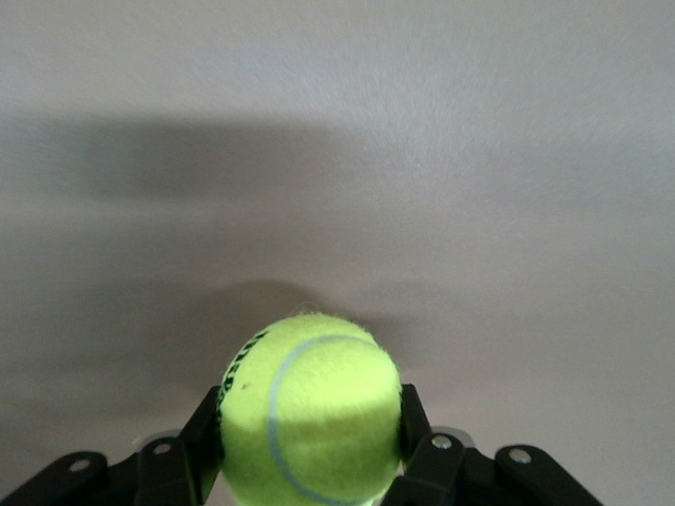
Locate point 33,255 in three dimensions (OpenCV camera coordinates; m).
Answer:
(-0.127, 0.000, 0.167)

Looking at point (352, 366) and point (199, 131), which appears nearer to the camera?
point (352, 366)

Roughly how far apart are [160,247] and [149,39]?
80mm

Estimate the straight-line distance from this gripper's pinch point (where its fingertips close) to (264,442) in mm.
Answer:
45

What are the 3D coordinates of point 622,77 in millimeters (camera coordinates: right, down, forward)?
(120, -75, 172)

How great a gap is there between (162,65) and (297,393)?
0.425 feet

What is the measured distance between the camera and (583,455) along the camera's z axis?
0.227 metres

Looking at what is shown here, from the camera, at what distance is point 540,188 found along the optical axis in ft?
0.596

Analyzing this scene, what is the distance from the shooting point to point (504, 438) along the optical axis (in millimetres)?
217

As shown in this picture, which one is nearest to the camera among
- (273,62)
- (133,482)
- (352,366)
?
(133,482)

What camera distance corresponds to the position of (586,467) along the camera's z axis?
0.229 m

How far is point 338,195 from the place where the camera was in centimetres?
17.3

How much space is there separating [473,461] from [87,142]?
0.174m

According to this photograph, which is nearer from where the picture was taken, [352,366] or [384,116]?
[352,366]

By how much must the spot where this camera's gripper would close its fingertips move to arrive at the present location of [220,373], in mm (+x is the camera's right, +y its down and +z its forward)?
(-45, -4, 27)

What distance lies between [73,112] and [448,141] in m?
0.149

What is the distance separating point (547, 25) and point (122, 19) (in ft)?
0.538

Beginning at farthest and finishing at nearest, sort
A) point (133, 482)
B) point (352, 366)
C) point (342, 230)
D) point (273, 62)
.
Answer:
point (342, 230) → point (273, 62) → point (352, 366) → point (133, 482)

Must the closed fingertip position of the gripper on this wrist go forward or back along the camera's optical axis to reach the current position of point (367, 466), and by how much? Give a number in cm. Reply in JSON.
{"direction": "back", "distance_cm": 4.2}

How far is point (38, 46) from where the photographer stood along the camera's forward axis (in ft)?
0.483

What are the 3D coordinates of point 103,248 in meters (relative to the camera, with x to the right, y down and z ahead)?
(-0.099, -0.003, 0.169)

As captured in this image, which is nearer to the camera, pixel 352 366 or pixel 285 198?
pixel 352 366

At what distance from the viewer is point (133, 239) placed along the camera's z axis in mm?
170

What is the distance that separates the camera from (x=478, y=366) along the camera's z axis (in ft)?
0.668

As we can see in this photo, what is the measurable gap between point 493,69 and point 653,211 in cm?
10.4

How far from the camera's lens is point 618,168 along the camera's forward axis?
0.183 meters

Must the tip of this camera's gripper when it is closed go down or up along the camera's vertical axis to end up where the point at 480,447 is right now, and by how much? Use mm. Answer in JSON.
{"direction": "down", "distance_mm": 44}
